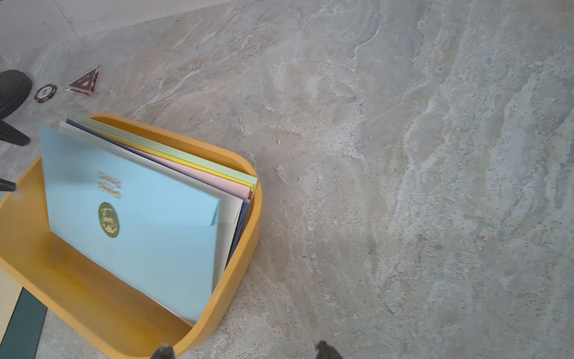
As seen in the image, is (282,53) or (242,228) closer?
(242,228)

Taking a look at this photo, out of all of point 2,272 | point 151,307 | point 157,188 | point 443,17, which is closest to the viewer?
point 157,188

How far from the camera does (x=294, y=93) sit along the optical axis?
0.350 m

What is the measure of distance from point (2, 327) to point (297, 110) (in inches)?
15.37

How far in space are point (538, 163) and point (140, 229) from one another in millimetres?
349

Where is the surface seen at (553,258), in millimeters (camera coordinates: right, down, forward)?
(198, 58, 231)

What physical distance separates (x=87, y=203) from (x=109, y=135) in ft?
0.201

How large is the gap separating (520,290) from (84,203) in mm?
361

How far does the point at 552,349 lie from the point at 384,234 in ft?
0.392

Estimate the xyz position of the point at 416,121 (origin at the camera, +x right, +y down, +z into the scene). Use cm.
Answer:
(13.2, -5.5, 31.0)

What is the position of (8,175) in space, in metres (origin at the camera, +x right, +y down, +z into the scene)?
(-0.403, -0.008, 0.321)

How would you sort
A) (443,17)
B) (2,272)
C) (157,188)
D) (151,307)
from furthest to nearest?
1. (443,17)
2. (2,272)
3. (151,307)
4. (157,188)

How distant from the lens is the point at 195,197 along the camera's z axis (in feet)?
0.593

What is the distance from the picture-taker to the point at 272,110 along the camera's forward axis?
0.338m

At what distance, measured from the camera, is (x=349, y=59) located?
1.222ft

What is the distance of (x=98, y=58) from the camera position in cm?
45.0

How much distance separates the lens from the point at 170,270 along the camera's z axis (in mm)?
197

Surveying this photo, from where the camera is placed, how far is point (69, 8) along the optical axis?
1.491 ft

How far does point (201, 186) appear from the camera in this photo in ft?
0.601

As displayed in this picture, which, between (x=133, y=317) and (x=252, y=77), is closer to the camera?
(x=133, y=317)

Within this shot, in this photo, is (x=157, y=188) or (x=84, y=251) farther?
(x=84, y=251)

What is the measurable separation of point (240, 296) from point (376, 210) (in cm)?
14.4

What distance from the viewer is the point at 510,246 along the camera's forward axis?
0.237m
